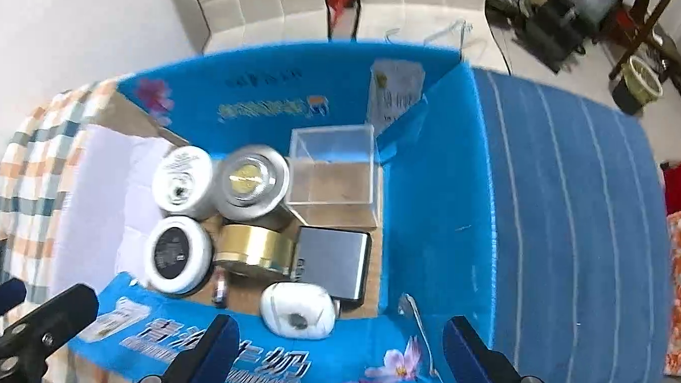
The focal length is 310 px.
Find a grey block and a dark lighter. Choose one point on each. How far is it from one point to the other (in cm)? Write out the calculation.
Grey block: at (335, 263), depth: about 21.3 cm
Dark lighter: at (219, 290), depth: about 23.0 cm
Offset in the image plane: about 9.5 cm
Depth offset = 23.0 - 21.3 = 1.7 cm
Distance = sqrt(offset in the image plane^2 + depth offset^2) = sqrt(9.5^2 + 1.7^2) = 9.7 cm
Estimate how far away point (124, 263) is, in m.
0.239
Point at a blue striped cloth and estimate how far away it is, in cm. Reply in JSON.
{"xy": [569, 197], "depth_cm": 24.4}
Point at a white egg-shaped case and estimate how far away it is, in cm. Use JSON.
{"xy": [297, 312], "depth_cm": 19.2}
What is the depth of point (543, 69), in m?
1.135
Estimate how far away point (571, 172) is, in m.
0.249
